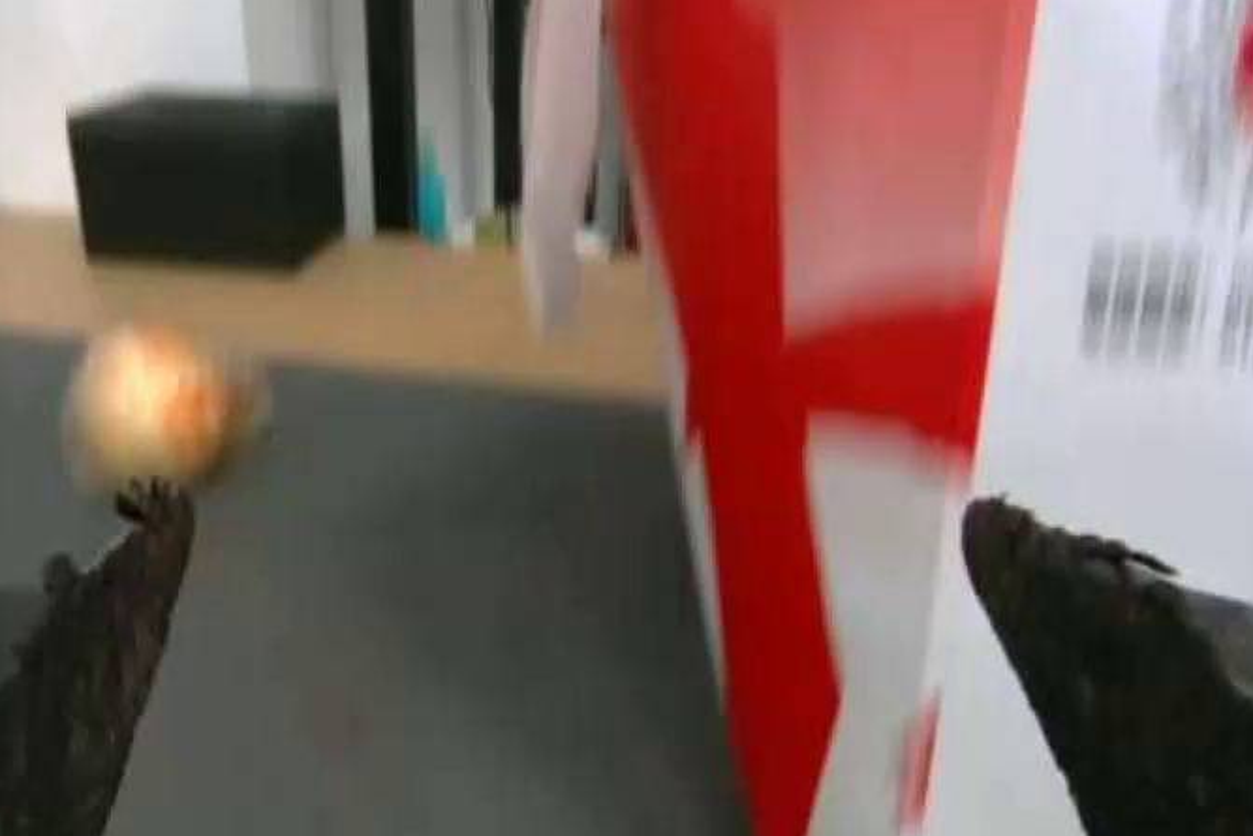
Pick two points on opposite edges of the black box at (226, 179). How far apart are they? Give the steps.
Real size ≈ 22.7 cm
Edges: (75, 171), (340, 185)
Apparent size = √((340 - 75)² + (185 - 171)²) = 265 px
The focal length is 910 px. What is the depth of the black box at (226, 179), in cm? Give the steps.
Depth = focal length · real size / apparent size = 910 · 22.7 / 265 = 78.0 cm
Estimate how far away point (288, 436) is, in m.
0.54
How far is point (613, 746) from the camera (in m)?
0.34
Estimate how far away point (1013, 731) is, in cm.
20.2
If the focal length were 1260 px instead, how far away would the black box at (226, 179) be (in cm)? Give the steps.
Depth = focal length · real size / apparent size = 1260 · 22.7 / 265 = 107.9 cm
